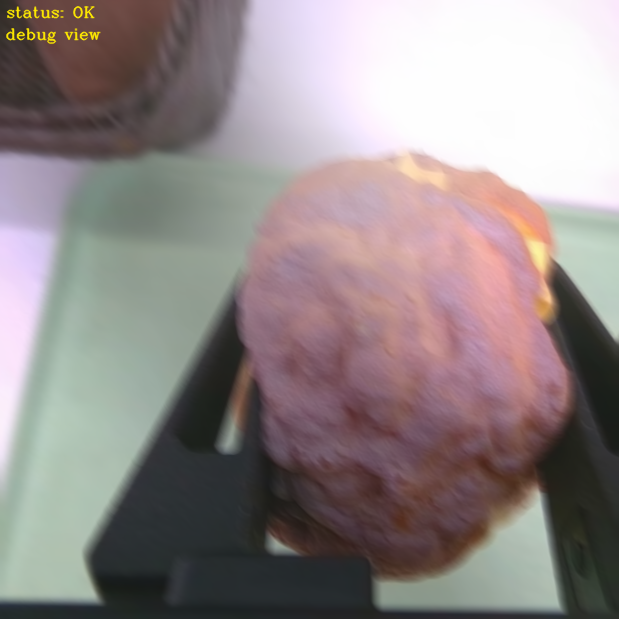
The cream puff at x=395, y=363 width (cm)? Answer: About 5.1 cm.
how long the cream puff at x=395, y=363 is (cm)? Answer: About 7.6 cm.
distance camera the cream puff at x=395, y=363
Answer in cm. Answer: About 8.3 cm.
